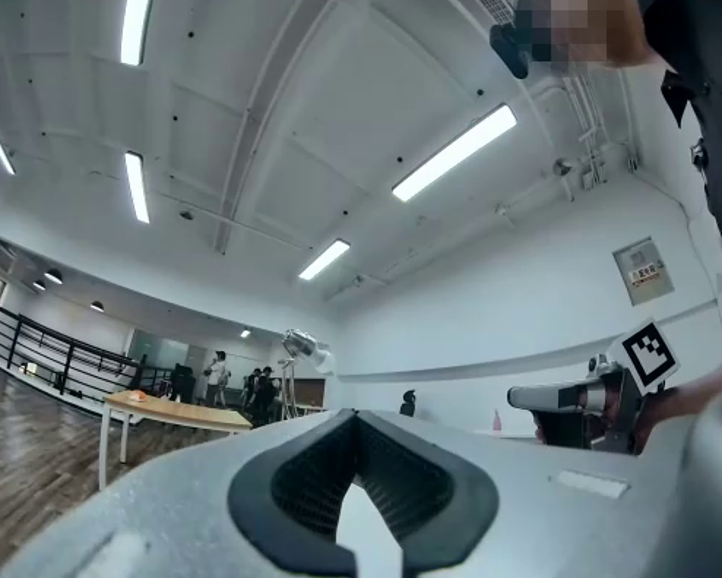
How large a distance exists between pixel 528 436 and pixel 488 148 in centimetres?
260.8

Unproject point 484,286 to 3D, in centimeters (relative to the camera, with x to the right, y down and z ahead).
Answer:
(148.9, -4.5, 247.4)

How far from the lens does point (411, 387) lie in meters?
2.94

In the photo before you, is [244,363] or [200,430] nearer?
[200,430]

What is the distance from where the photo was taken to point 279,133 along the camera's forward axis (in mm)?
1944

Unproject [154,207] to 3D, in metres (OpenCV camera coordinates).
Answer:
(-3.409, -1.418, 2.702)

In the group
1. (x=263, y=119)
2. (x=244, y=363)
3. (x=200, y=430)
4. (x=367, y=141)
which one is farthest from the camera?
(x=244, y=363)

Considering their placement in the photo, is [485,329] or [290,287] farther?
[290,287]

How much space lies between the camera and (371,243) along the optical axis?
10.949 feet

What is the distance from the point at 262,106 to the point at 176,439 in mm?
4251

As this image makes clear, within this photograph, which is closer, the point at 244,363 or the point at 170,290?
the point at 170,290

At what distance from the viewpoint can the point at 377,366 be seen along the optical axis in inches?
137.45

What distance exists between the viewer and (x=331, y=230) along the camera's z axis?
3232 mm

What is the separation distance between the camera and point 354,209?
2.88 meters

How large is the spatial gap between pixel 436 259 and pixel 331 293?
2.39 meters

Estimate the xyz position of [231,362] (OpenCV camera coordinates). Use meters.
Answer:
(-2.961, 1.663, 4.409)

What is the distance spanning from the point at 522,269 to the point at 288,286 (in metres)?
3.96

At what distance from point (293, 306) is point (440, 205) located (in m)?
3.23

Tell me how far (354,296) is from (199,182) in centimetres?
342.6

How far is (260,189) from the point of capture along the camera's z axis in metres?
2.59

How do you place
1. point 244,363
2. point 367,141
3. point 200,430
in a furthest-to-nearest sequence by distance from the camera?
point 244,363 > point 200,430 > point 367,141

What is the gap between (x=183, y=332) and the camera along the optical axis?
395.3cm

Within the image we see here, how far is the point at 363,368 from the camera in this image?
12.301 feet
